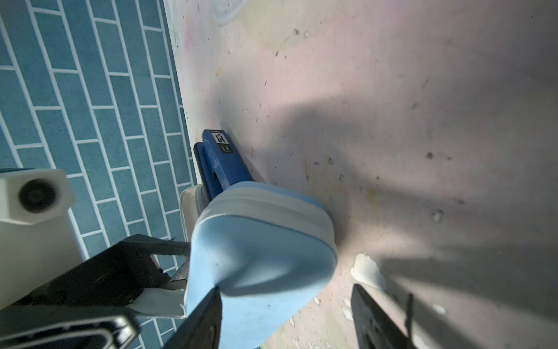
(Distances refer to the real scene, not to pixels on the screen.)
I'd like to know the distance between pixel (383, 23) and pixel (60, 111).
Just about 57.4 cm.
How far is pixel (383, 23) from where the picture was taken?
Roughly 7.3 cm from the viewpoint.
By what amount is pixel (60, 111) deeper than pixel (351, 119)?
It's 29.5 cm farther away.
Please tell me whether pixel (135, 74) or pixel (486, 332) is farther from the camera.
That's pixel (135, 74).
